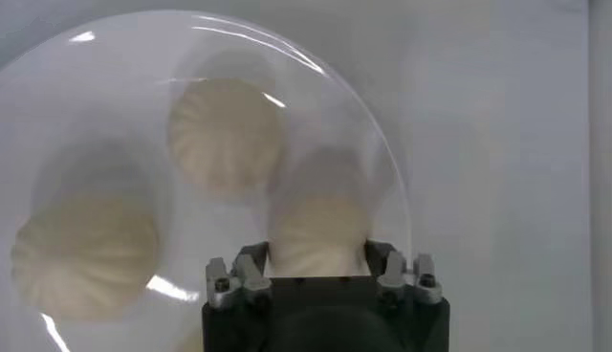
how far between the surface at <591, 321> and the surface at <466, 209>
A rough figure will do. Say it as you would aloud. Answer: one hundred seventy-one millimetres
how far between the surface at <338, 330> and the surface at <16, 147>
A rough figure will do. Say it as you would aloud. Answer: two hundred twenty-eight millimetres
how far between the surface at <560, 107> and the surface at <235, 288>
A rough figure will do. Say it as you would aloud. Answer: three hundred forty-one millimetres
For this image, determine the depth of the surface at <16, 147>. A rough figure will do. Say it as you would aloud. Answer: two hundred millimetres
